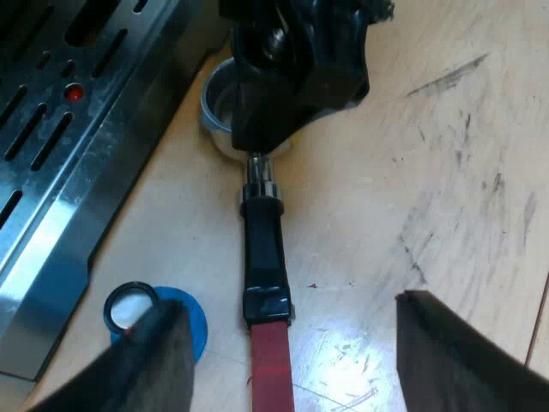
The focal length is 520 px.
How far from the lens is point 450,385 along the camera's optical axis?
8.8 centimetres

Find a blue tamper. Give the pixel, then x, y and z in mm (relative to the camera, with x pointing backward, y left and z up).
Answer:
[200, 325], at (-280, 44, -57)

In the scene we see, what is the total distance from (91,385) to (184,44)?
26.4cm

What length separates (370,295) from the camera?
299 mm

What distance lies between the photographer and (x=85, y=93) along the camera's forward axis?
0.926 ft

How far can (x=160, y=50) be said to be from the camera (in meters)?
0.30

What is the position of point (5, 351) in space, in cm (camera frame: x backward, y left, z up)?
(-24.2, 12.7, -6.1)

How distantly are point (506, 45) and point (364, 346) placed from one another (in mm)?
237

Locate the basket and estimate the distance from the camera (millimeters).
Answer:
(219, 108), 320 millimeters

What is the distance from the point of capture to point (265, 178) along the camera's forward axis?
0.30m

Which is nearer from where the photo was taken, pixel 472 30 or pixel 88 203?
pixel 88 203

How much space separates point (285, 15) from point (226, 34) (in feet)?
0.66

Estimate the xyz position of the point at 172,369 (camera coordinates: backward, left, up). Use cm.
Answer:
(-10.3, 2.1, -2.9)

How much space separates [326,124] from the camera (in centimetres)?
34.2

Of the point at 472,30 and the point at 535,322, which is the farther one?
the point at 472,30

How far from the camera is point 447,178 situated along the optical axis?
0.33m

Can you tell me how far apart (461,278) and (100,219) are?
0.676 feet

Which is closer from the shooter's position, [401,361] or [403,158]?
[401,361]

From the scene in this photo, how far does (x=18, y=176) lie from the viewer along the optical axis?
0.26 m
